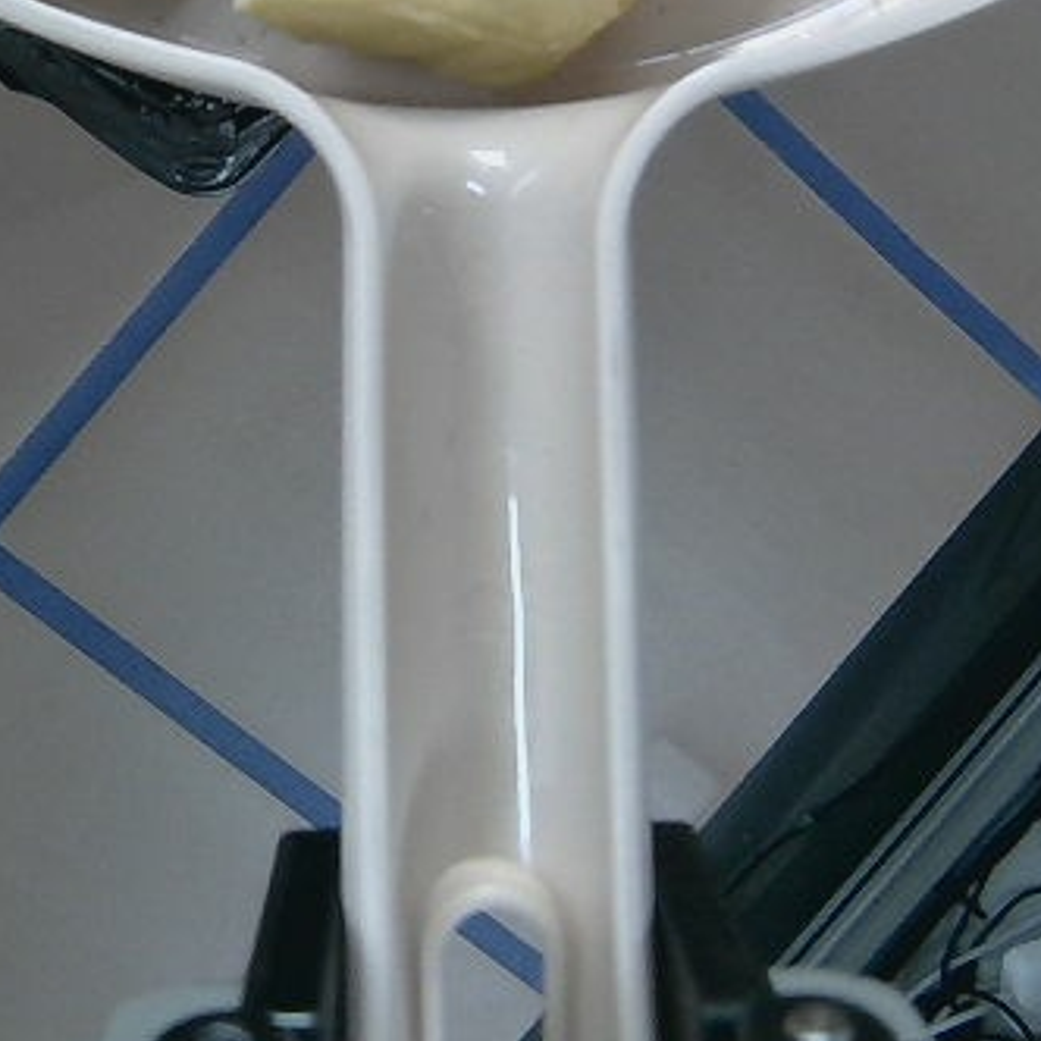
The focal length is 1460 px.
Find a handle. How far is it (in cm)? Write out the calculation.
Location: (496, 801)
Opposite edges: (348, 620), (633, 619)
Apparent size = √((633 − 348)² + (620 − 619)²) = 285 px
Physical size ≈ 2.7 cm
Distance = focal length × physical size / apparent size = 1460 × 2.7 / 285 = 13.8 cm
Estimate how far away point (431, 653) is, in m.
0.14
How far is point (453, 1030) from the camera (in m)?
0.44
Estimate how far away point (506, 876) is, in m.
0.14
